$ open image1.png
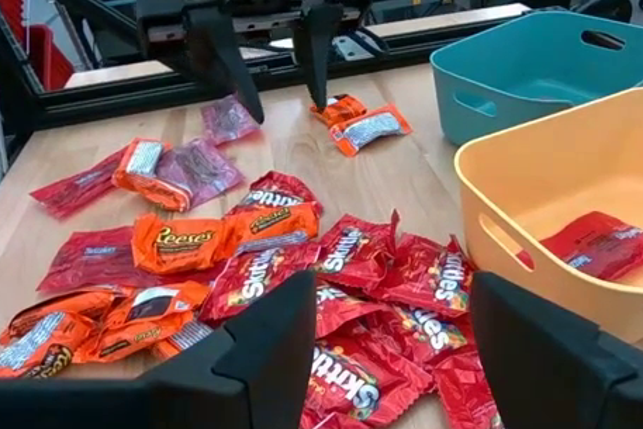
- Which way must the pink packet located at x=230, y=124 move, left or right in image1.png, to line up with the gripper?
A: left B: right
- B
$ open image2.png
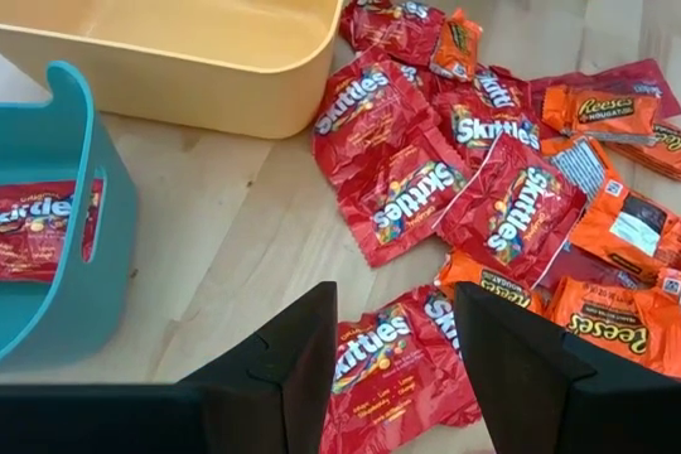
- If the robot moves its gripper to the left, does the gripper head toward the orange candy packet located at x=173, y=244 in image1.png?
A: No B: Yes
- B
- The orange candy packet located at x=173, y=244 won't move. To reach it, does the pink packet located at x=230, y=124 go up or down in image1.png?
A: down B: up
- A
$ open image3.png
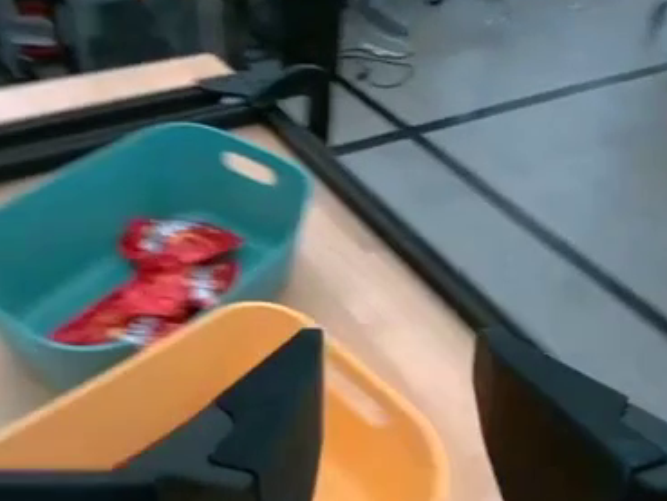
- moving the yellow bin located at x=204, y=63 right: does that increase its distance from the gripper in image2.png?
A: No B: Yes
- A
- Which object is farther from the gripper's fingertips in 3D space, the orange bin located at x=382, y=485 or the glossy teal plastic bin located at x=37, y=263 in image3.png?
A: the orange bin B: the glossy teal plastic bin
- B
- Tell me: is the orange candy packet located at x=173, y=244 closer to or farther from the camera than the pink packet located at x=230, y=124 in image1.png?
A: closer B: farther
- A
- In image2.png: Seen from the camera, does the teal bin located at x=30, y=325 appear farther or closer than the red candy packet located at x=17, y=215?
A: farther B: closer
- B
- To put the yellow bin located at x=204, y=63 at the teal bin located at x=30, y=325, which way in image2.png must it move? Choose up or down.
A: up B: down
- B
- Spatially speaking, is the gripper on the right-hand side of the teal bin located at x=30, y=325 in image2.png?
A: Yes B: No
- A
